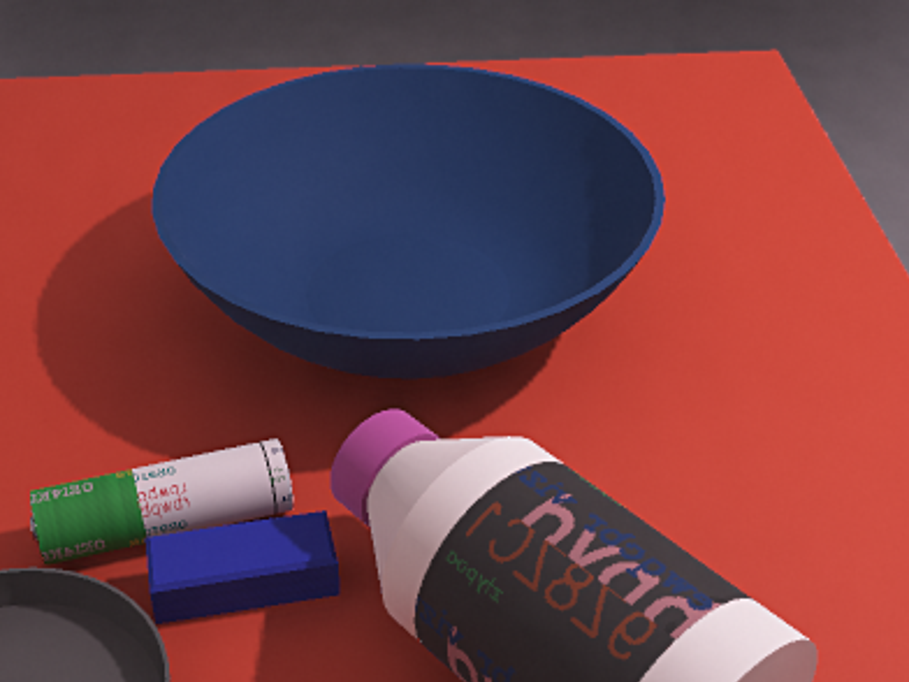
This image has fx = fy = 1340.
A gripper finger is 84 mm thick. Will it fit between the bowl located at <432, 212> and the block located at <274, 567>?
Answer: no
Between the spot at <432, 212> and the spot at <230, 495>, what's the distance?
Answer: 166 mm
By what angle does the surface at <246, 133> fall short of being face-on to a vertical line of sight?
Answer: 63°
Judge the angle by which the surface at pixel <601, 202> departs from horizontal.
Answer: 54°
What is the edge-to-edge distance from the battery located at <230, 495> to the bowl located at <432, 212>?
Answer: 28 mm
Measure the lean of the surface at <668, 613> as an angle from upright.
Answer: 85°
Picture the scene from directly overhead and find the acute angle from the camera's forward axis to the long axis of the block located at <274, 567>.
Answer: 76°
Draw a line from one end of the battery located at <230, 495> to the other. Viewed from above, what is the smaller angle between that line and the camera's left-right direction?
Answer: 19°
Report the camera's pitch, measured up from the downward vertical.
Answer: 52°
